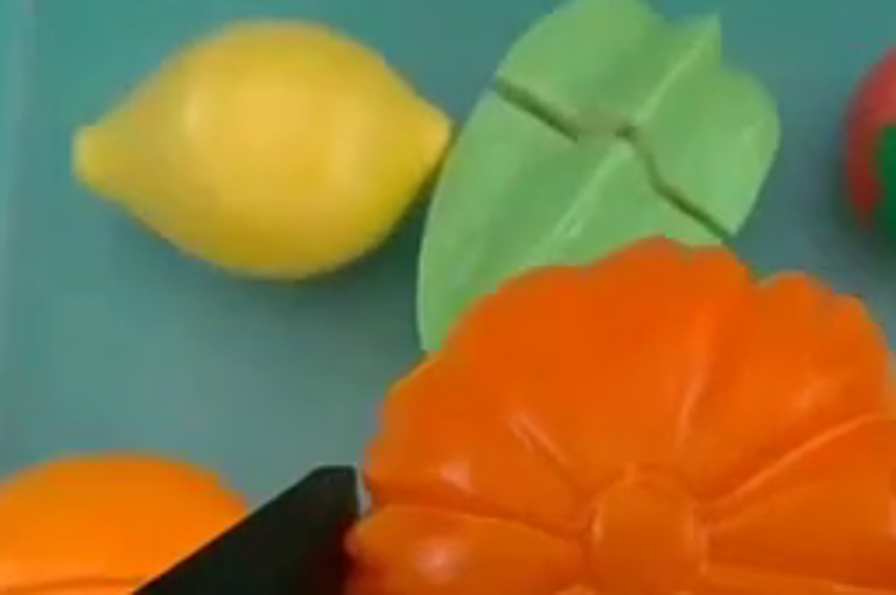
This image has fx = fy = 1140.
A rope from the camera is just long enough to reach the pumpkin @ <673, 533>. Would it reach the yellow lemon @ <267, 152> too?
No

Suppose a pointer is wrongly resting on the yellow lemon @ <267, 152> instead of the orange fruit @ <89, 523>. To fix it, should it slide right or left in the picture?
Left

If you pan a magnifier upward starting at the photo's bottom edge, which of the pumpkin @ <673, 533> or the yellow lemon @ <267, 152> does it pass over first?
The pumpkin

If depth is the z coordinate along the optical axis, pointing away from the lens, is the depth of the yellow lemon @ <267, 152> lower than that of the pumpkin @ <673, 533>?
No

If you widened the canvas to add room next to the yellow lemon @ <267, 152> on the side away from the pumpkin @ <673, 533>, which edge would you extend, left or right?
Left

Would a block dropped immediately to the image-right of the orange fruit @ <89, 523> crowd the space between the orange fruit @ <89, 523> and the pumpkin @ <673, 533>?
Yes

